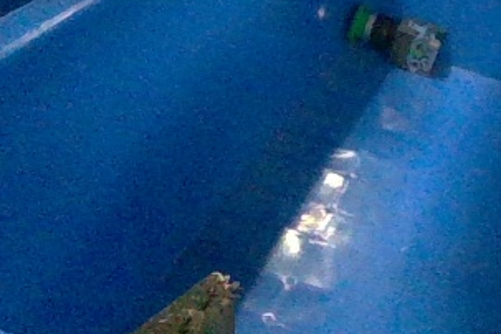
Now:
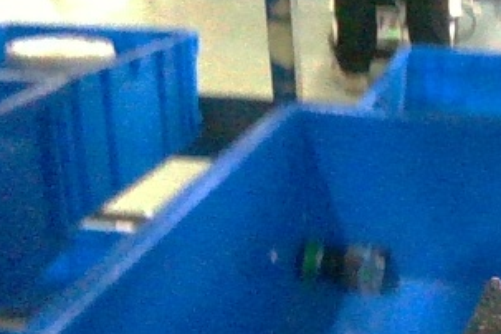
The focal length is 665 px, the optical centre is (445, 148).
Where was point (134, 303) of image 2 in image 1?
[156, 12]
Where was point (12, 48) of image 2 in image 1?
out of view
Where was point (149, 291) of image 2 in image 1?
[176, 4]
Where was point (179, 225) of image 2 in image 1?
out of view
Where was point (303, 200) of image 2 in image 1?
out of view
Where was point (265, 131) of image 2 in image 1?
out of view
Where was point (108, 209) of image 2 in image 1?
out of view
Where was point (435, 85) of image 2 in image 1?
out of view
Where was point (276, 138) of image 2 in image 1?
out of view
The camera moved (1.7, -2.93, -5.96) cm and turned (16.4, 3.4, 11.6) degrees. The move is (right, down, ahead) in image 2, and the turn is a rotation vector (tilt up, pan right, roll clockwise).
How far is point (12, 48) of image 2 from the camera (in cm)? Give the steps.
Same point in image 1: out of view, so can't triangulate
Estimated depth ≈ 94.7 cm
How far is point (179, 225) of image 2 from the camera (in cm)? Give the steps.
Same point in image 1: out of view, so can't triangulate
Estimated depth ≈ 37.9 cm
